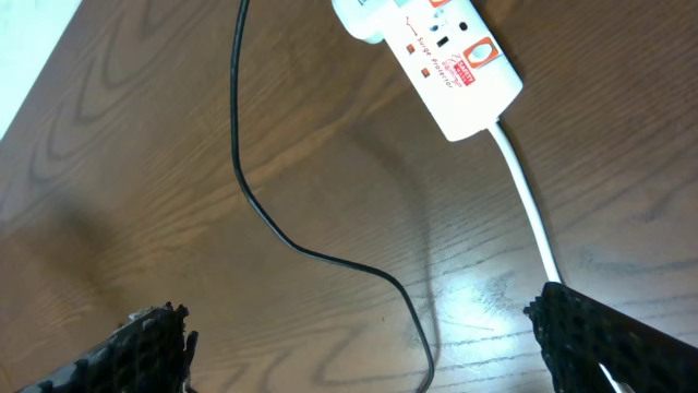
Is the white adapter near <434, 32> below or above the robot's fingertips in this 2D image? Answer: Above.
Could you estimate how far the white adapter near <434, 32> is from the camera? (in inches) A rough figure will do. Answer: About 11 inches.
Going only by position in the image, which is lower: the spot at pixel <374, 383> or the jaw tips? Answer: The spot at pixel <374, 383>.
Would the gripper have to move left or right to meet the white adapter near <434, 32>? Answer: Right.
